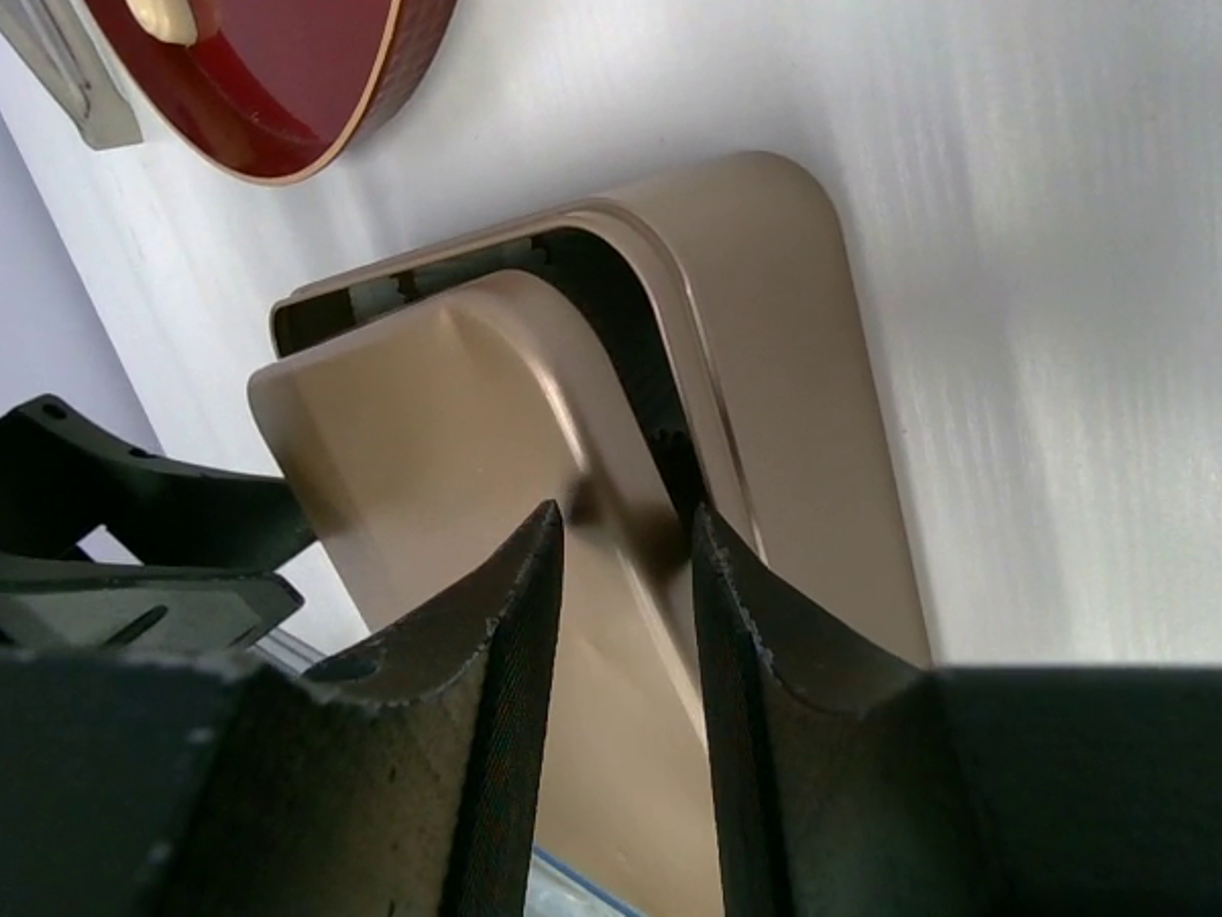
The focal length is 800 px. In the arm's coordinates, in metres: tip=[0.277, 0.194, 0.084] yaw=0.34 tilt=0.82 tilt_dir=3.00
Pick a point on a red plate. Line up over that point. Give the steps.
Red plate: pixel (326, 25)
Going straight down, the gripper lands at: (625, 523)
Offset right in the image ≈ -0.202 m
Offset up in the image ≈ 0.073 m
Image right, in the arm's axes = (cos(yaw), sin(yaw)) = (cos(0.34), sin(0.34)) = (0.943, 0.333)
Image up, in the arm's axes = (-sin(yaw), cos(yaw)) = (-0.333, 0.943)
Move = offset right × image right + offset up × image up = -0.202 × (0.943, 0.333) + 0.073 × (-0.333, 0.943) = (-0.215, 0.002) m
Goal = tip + move = (0.277, 0.194) + (-0.215, 0.002) = (0.062, 0.196) m
Length of the move = √((-0.215)² + 0.002²) = 0.215 m
Lined up before the move (within 0.02 m)? 0.215 ≥ 0.02, so no
